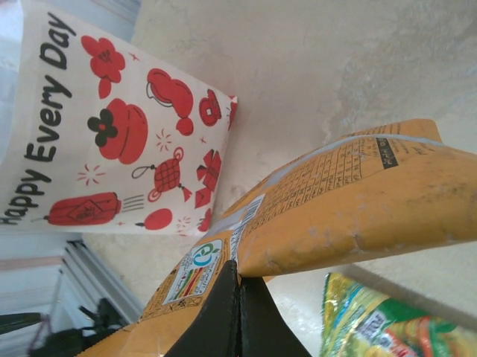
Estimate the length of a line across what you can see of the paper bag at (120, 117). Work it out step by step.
Actual size ≈ 18.3 cm
Opposite edges: (105, 231), (131, 45)
Size in the image = √((131 - 105)² + (231 - 45)²) = 188 px
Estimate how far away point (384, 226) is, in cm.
7.1
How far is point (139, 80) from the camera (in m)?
0.274
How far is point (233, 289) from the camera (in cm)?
7.6
